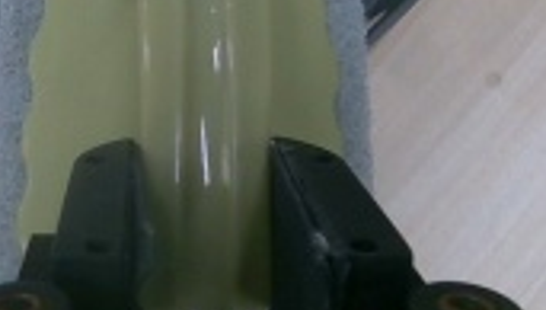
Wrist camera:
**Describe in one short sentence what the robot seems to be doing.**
The gripper seems to be grasping, or about to grasp, a shiny yellowish-green object.

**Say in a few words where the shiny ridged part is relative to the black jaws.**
between the black jaws

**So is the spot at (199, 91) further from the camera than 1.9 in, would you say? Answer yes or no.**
yes

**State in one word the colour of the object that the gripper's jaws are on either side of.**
green

